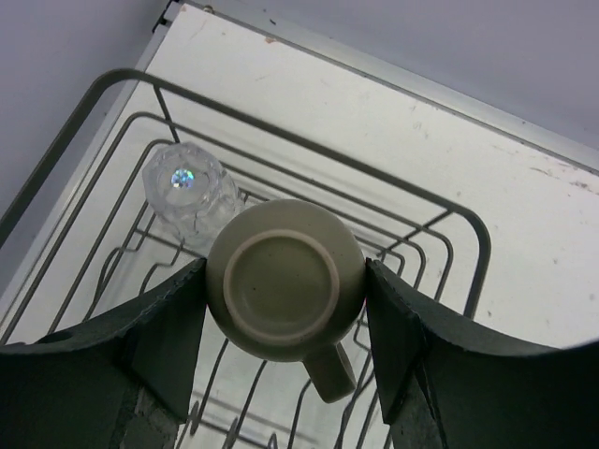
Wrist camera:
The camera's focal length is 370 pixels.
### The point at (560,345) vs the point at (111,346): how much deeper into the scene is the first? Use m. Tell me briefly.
Something like 0.244 metres.

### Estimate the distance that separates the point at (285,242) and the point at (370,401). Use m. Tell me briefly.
It comes to 0.056 metres.

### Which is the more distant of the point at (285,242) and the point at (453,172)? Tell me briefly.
The point at (453,172) is more distant.

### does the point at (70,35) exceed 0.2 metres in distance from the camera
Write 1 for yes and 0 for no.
1

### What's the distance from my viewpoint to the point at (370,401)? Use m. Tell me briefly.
The depth is 0.109 metres.

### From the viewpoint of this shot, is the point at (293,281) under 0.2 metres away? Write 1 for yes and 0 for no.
1

